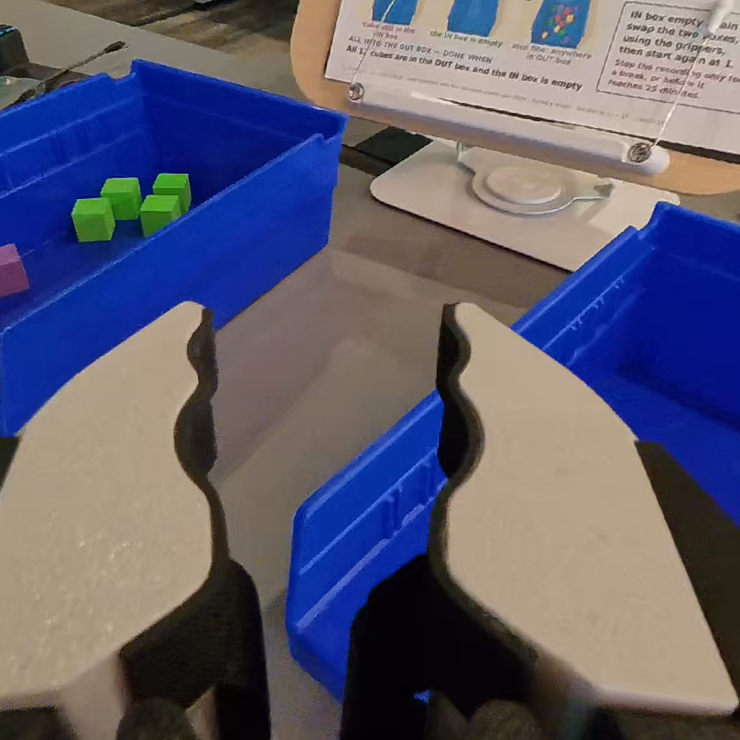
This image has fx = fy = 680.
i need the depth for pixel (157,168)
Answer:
approx. 0.59 meters
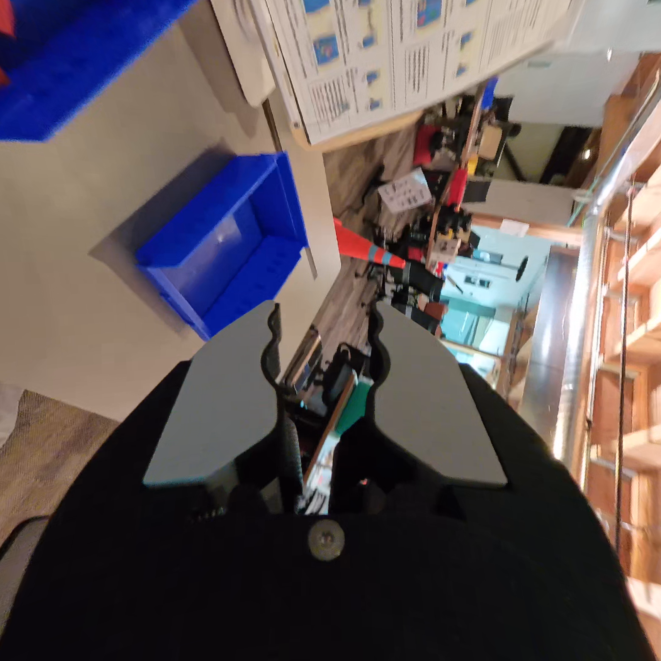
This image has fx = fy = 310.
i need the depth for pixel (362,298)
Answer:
approx. 4.25 meters
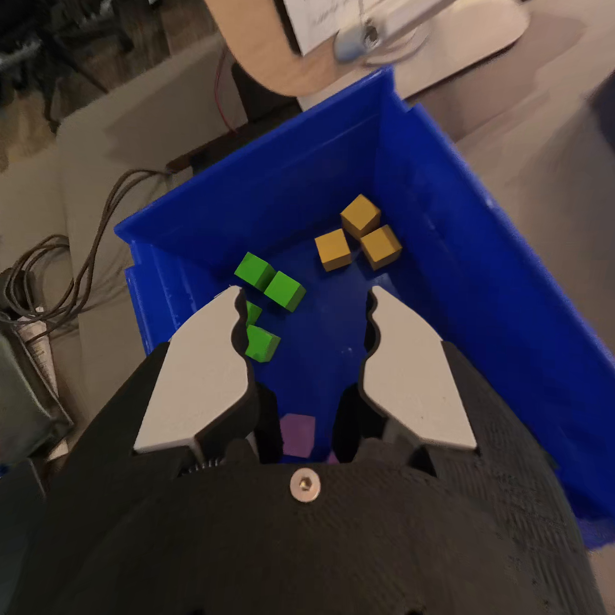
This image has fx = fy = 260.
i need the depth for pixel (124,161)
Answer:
approx. 0.33 meters
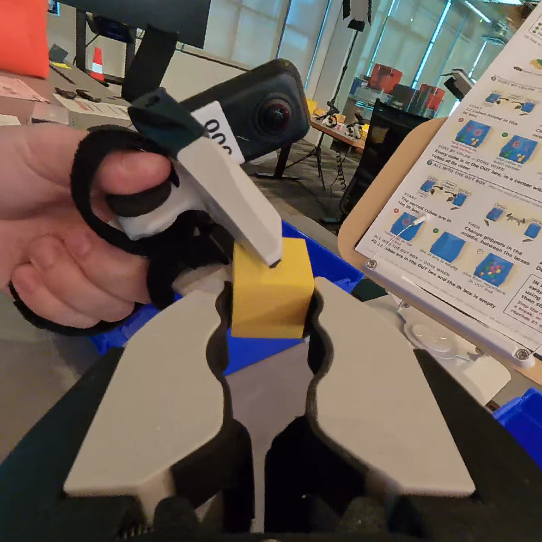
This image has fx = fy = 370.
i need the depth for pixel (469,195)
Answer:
approx. 0.47 meters
